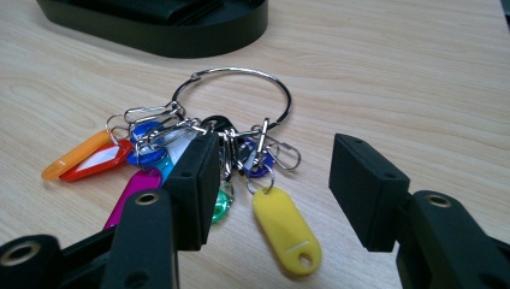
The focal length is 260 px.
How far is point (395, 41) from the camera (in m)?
0.260
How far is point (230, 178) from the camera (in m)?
0.149
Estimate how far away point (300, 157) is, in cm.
15.1
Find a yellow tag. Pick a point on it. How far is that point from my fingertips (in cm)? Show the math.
Where the fingertips would meet: at (275, 159), depth ≈ 11.2 cm
Yellow tag: at (292, 240), depth ≈ 12.4 cm
Ahead = object depth − fingertip depth = 12.4 − 11.2 = 1.2 cm
Right of the fingertips ≈ 0.9 cm
Down from the fingertips ≈ 3.9 cm
Distance = √(ahead² + right² + down²) = √(1.2² + 0.9² + 3.9²) = 4.2 cm
